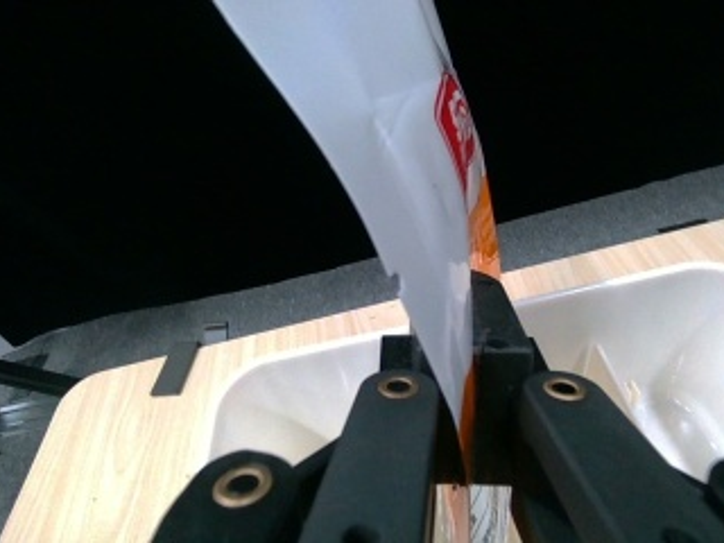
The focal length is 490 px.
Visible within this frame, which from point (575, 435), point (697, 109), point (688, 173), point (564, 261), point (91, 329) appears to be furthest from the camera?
point (91, 329)

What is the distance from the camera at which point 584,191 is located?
1082 millimetres

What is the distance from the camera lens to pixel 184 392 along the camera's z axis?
0.35 metres

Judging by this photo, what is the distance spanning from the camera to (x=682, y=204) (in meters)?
1.10

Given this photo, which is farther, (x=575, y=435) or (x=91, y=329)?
(x=91, y=329)

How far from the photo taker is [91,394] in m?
0.36

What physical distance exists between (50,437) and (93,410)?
0.095ft

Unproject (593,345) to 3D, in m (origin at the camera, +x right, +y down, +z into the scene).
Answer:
(0.109, 0.034, 0.222)

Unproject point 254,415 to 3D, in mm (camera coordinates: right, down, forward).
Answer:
(-48, 66, 229)

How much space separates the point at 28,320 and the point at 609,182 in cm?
138.7

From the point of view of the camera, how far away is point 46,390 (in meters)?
1.22

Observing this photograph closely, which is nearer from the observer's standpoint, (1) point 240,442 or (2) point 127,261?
(1) point 240,442

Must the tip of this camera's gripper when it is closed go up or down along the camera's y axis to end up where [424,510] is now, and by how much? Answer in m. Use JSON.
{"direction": "down", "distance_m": 0.018}

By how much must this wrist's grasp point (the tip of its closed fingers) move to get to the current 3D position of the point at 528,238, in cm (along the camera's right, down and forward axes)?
(37.9, -8.5, 103.3)

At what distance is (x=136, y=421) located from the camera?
1.106 feet

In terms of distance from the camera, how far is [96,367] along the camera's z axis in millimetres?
1328

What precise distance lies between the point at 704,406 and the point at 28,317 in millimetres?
1366

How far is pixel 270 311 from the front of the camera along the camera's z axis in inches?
48.62

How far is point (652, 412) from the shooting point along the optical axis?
0.25m

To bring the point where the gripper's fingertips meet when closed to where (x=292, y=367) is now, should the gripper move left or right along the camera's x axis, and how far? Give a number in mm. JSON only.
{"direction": "left", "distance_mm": 49}

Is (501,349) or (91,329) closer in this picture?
(501,349)

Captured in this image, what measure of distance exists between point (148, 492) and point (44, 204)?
898 millimetres

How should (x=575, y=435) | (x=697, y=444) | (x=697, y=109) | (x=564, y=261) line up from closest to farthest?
(x=575, y=435) → (x=697, y=444) → (x=564, y=261) → (x=697, y=109)

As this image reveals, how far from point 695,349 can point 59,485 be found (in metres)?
0.37

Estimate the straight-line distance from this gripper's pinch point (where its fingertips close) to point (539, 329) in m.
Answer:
0.12

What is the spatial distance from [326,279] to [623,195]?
77.3 cm

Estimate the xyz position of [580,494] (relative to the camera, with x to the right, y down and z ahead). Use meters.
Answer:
(0.024, 0.024, 0.052)
